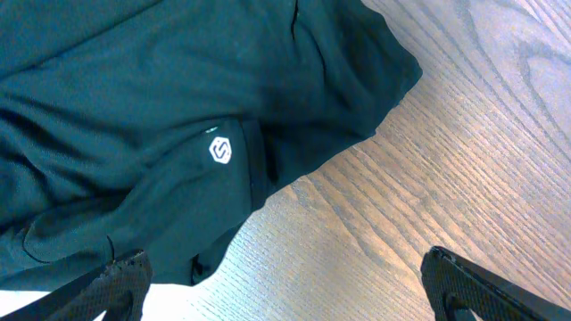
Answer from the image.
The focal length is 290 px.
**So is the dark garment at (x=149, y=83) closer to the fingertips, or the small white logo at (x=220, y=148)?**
small white logo

